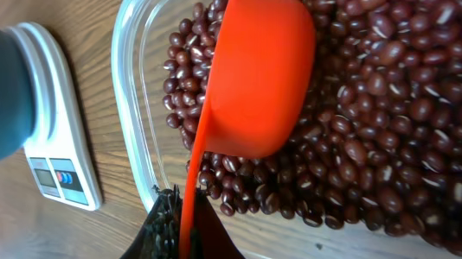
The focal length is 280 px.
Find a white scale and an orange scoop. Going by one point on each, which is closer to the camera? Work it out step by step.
White scale: at (56, 149), depth ≈ 30.9 cm
Orange scoop: at (259, 73), depth ≈ 8.7 cm
Comparison: 8.7 < 30.9
Answer: orange scoop
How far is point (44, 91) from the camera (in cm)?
27.9
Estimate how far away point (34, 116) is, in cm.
28.5
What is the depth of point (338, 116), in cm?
10.4
